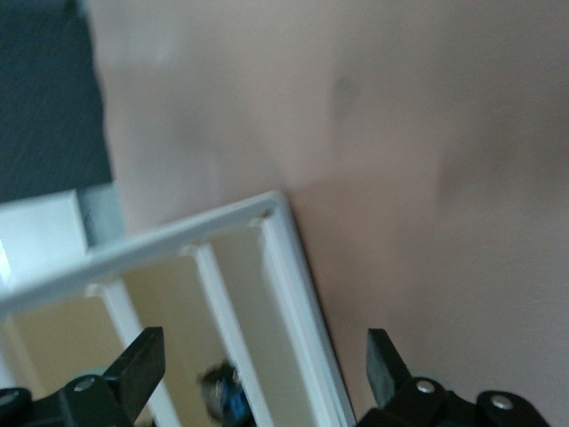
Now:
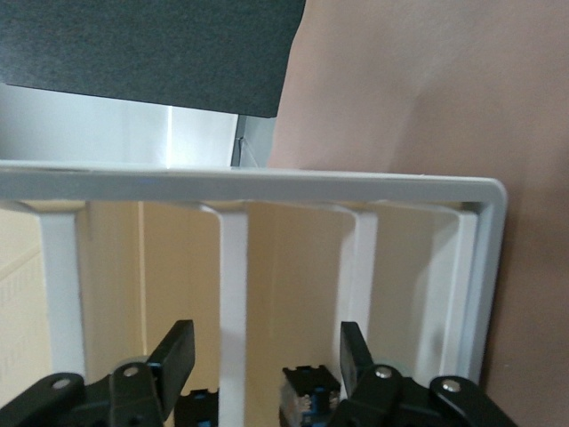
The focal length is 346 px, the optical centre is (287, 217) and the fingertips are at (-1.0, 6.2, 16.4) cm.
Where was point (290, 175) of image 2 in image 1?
[139, 243]
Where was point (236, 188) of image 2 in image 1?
[99, 269]
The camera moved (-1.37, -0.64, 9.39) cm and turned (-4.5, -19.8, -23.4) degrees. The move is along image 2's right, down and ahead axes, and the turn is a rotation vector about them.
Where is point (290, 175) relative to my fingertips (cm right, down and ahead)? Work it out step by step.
In image 1: (139, 243)
Lens distortion: small, but the point shifts too little to triangulate reliably
Estimated depth ≈ 15.2 cm
Right of the camera = (x - centre x) · depth / focal length = (290 - 287) · 15.2 / 346 = 0.1 cm
Down from the camera = (y - centre y) · depth / focal length = (175 - 217) · 15.2 / 346 = -1.8 cm
From the fingertips = (right, down, depth) - fingertips = (0.1, -1.8, 15.2) - (-1.0, 6.2, 16.4) = (1.1, -8.0, -1.2) cm
Is that point where the fingertips would close? no
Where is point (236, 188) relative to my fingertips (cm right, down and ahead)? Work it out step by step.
In image 1: (99, 269)
Lens distortion: small
Without the rotation = (99, 269) rotated by (4.5, 19.8, 23.4) degrees = (232, 190)
Shift in x = 232 - 236 = -4 px, too small to triangulate
Estimated depth ≈ 14.6 cm
Right of the camera = (x - centre x) · depth / focal length = (236 - 287) · 14.6 / 346 = -2.2 cm
Down from the camera = (y - centre y) · depth / focal length = (188 - 217) · 14.6 / 346 = -1.2 cm
From the fingertips = (right, down, depth) - fingertips = (-2.2, -1.2, 14.6) - (-1.0, 6.2, 16.4) = (-1.2, -7.4, -1.8) cm
Is that point where the fingertips would close? no
